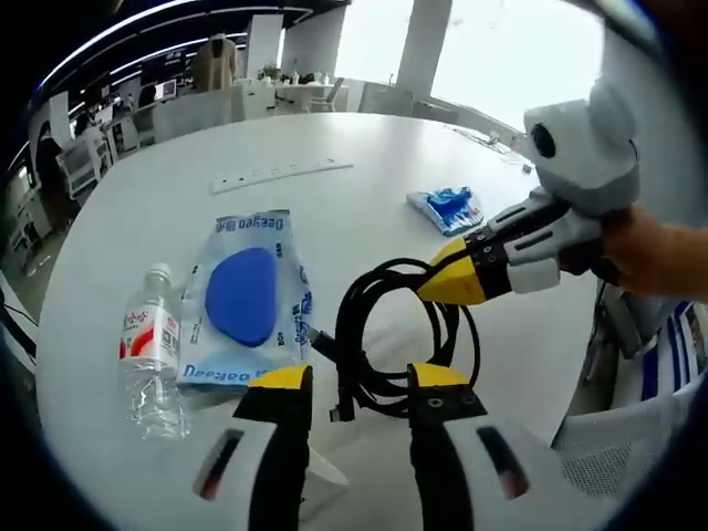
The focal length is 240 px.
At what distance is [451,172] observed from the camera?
562mm

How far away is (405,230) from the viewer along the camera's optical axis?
1.086 ft

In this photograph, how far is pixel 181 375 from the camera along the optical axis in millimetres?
124

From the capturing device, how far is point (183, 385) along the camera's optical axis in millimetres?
118

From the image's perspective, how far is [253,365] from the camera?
0.535ft

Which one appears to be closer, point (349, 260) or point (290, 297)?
point (290, 297)

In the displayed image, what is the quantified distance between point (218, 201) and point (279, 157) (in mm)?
201

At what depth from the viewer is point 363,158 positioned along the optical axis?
0.51 metres

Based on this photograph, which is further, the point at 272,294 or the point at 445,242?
the point at 445,242

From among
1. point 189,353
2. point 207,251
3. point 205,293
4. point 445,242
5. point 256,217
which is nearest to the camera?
point 189,353

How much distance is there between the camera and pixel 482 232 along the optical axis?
0.503 ft

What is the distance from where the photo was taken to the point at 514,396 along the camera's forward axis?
173 millimetres

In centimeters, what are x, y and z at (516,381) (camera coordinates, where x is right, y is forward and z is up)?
(16.8, 18.6, -12.7)

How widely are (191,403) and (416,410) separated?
18.3 cm

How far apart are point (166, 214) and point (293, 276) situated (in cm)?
27.6

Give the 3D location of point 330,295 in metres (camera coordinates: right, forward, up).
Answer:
(-0.031, 0.234, -0.033)

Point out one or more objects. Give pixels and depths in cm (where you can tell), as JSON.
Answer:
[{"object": "blue tissue pack", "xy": [446, 207], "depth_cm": 36.0}, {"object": "white table", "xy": [332, 138], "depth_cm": 59.5}, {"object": "black coiled cable", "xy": [389, 333]}, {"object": "blue pouch", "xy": [246, 297], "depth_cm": 20.1}, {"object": "water bottle", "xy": [147, 352]}, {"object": "white power strip", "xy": [281, 173], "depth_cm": 40.5}]

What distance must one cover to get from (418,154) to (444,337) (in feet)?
1.86
